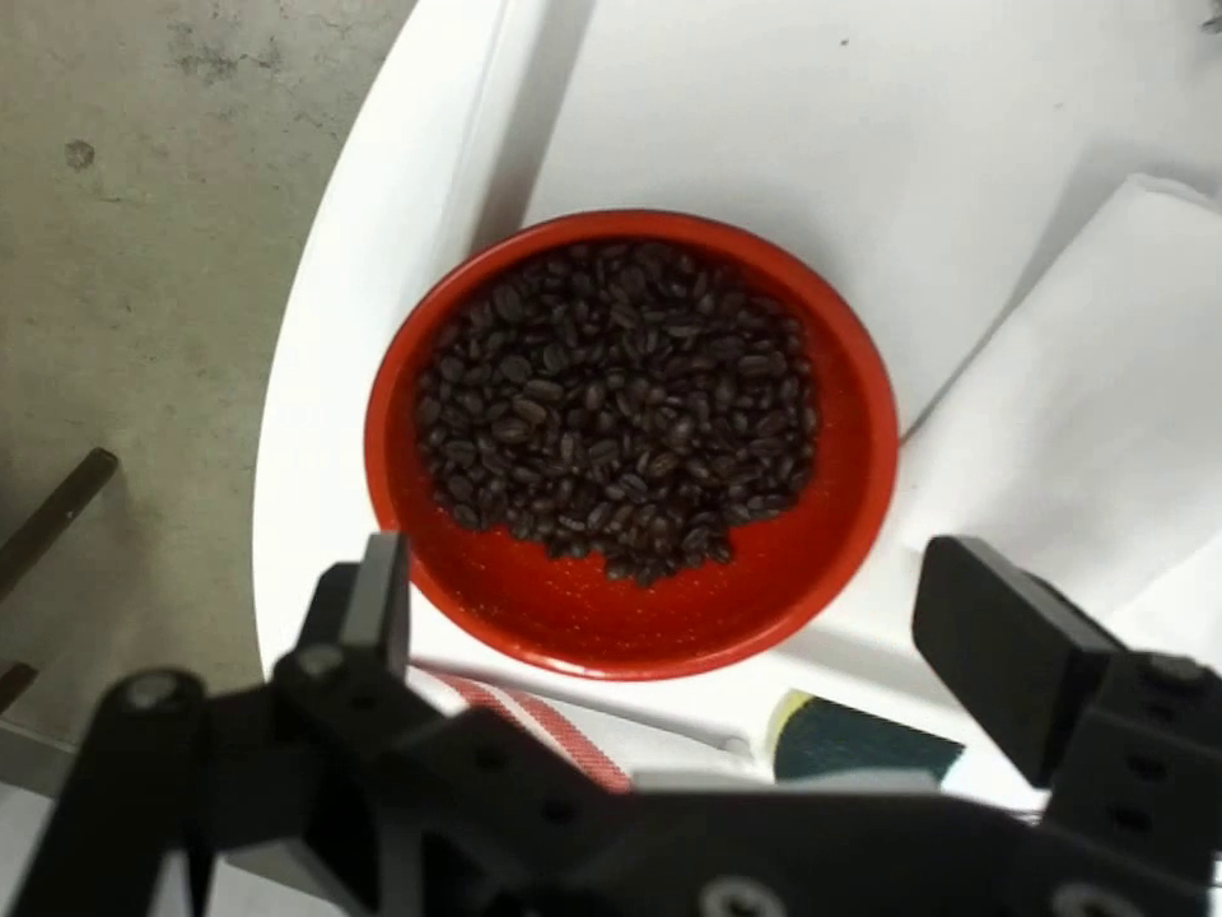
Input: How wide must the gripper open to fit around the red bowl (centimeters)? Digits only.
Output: 16.4
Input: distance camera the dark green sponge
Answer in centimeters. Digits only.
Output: 37.0
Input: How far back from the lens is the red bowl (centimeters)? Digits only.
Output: 33.5
